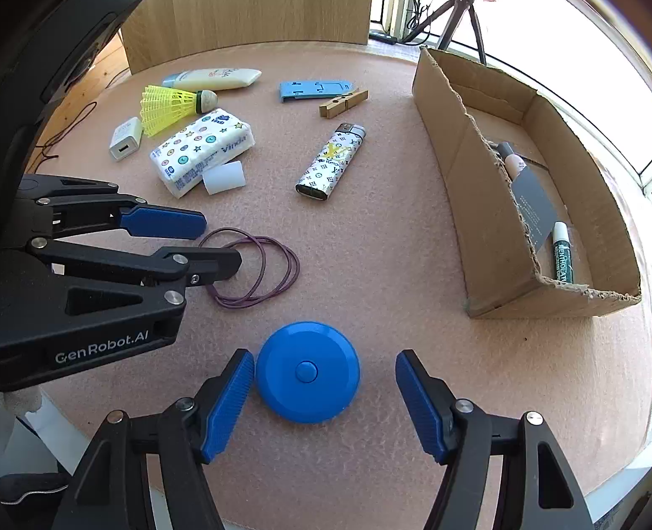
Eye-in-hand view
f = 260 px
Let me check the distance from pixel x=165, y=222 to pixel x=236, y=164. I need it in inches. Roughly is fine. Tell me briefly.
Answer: From pixel x=165, y=222 to pixel x=236, y=164 it is 3 in.
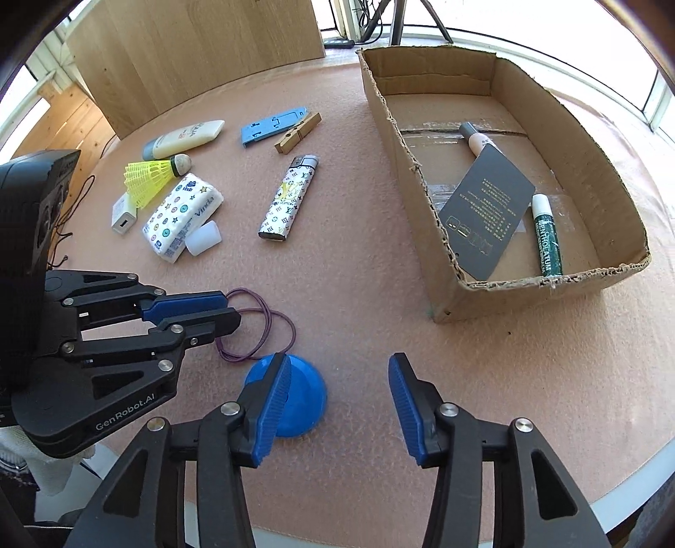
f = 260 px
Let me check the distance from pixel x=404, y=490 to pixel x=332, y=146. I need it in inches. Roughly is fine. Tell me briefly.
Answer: From pixel x=404, y=490 to pixel x=332, y=146 it is 10 in.
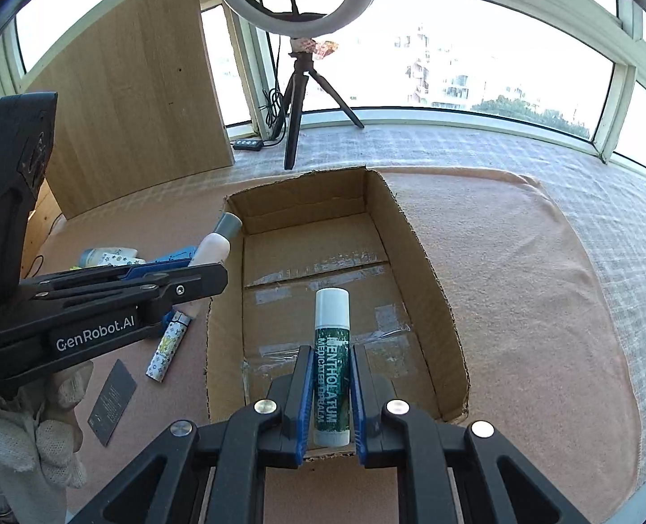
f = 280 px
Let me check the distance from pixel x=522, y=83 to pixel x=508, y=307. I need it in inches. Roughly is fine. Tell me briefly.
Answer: From pixel x=522, y=83 to pixel x=508, y=307 it is 22 in.
